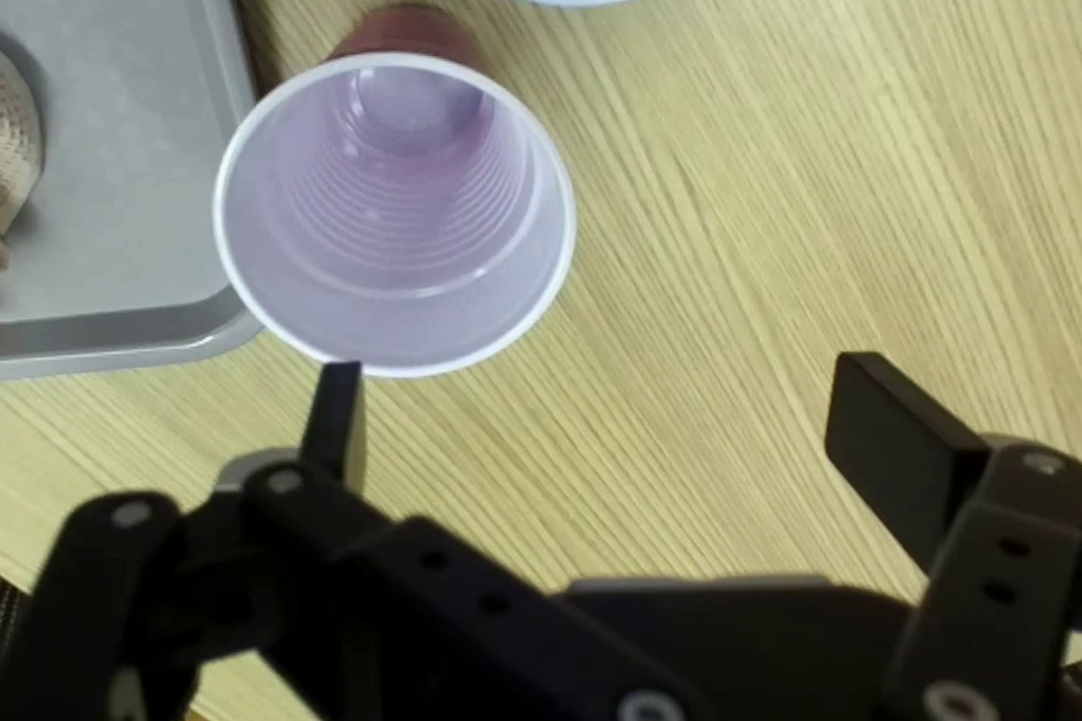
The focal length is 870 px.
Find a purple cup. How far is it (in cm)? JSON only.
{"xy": [398, 215], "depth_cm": 29.1}
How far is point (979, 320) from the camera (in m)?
0.377
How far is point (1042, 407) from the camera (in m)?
0.403
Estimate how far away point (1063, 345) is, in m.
0.384
